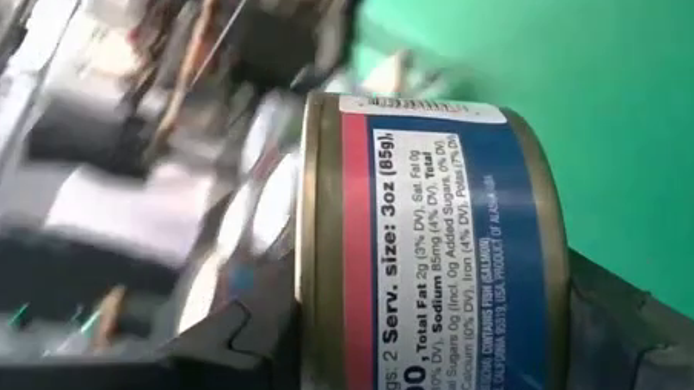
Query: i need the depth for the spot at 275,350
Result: 6 centimetres.
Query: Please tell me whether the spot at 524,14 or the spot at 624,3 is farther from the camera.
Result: The spot at 524,14.
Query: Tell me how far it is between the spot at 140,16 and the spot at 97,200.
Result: 147 centimetres.
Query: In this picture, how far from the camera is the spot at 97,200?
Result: 403 centimetres.
